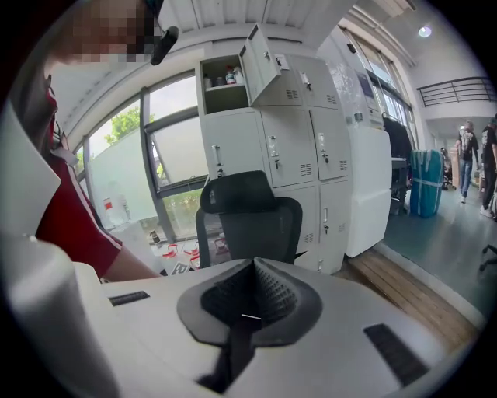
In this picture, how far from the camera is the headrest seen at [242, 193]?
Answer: 499 millimetres
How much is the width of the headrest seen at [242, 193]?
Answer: 172 millimetres
